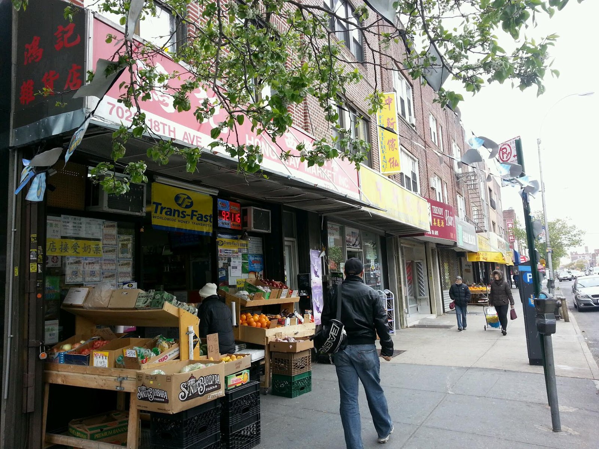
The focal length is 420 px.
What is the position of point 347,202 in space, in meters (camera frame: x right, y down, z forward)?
(0.96, -0.44, 8.47)

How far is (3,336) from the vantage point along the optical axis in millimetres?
4207

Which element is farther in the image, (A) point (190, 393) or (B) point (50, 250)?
(B) point (50, 250)

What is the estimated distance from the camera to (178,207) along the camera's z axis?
22.0 ft

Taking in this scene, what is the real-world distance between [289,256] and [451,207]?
36.2ft

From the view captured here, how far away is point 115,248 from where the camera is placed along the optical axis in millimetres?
5879

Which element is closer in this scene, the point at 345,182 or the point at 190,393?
the point at 190,393

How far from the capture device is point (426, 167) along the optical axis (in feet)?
63.5

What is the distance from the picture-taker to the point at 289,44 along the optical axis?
19.1ft

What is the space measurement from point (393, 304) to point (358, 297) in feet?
32.5

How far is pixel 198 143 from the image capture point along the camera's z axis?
16.9 feet

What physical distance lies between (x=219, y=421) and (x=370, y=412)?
2.09 metres

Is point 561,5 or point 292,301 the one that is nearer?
point 561,5

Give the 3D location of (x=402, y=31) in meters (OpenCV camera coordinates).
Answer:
(1.06, -1.98, 4.36)

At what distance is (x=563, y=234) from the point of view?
66.0 meters

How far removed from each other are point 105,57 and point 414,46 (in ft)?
11.9

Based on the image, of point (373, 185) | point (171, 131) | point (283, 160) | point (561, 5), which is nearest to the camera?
point (561, 5)

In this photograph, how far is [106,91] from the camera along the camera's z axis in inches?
143

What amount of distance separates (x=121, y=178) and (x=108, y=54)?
1799 millimetres

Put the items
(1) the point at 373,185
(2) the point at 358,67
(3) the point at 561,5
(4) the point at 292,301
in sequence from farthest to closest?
(2) the point at 358,67 → (1) the point at 373,185 → (4) the point at 292,301 → (3) the point at 561,5

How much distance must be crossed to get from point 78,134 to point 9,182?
4.74 ft

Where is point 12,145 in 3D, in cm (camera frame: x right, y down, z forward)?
(-301, -83, 445)

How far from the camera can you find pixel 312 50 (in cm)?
820
